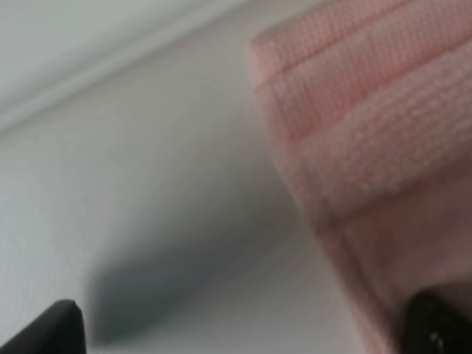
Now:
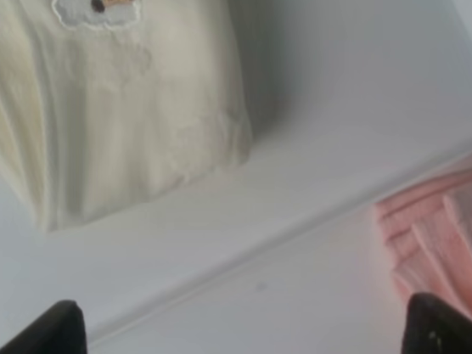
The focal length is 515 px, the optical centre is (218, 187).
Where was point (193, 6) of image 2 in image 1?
out of view
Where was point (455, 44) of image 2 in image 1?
out of view
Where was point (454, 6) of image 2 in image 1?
out of view
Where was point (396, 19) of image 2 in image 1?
out of view
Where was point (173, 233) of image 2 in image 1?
out of view
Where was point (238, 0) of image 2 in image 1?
out of view
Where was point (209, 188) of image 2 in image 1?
out of view
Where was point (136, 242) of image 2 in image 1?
out of view
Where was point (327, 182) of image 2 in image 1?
out of view
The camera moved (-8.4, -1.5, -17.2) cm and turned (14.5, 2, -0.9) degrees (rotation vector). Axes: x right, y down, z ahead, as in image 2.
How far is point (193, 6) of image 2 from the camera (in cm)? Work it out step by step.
Match in image 1: out of view, so can't triangulate
Depth by eye ≈ 24.0 cm
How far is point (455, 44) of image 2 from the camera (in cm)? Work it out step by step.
Match in image 1: out of view, so can't triangulate
Depth by eye ≈ 28.4 cm
